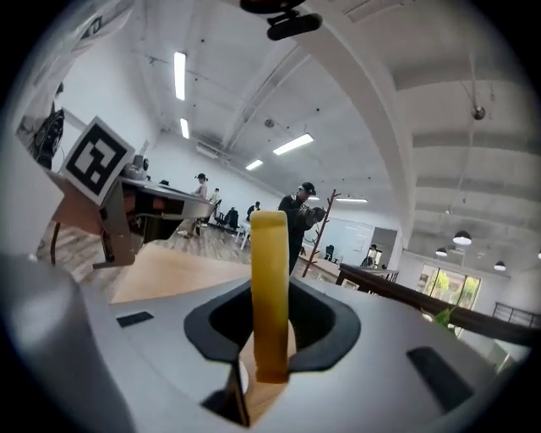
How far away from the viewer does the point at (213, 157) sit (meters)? 4.751 meters.
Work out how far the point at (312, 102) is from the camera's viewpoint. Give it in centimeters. 207.6 centimeters.
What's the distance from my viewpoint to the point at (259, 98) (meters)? 2.157 meters.
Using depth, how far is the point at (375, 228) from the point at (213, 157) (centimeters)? 706.4 centimeters.
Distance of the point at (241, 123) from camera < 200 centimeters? No.
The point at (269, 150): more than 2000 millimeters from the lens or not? Yes.
